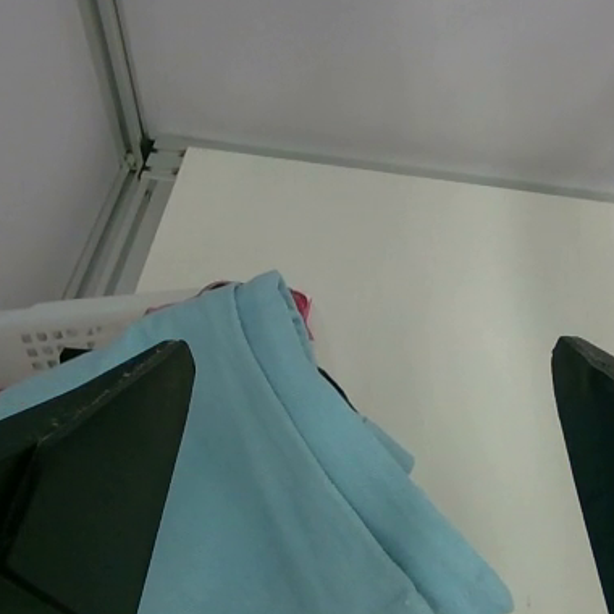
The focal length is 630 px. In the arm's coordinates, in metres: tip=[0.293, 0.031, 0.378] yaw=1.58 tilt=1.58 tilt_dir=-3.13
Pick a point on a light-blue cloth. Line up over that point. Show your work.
Light-blue cloth: pixel (301, 546)
Spot straight below the gripper: (329, 580)
Error right in the picture ~ -0.014 m
Error up in the picture ~ 0.014 m
Picture right, in the arm's axes = (cos(yaw), sin(yaw)) = (cos(1.58), sin(1.58)) = (-0.009, 1.000)
Picture up, in the arm's axes = (-sin(yaw), cos(yaw)) = (-1.000, -0.009)
Move = error right * picture right + error up * picture up = -0.014 * (-0.009, 1.000) + 0.014 * (-1.000, -0.009) = (-0.014, -0.014) m
New position = tip + move = (0.293, 0.031) + (-0.014, -0.014) = (0.279, 0.017) m
Length of the move = sqrt((-0.014)**2 + (-0.014)**2) = 0.01980 m
Already lined up (within 0.02 m)? 0.01980 < 0.02, so yes
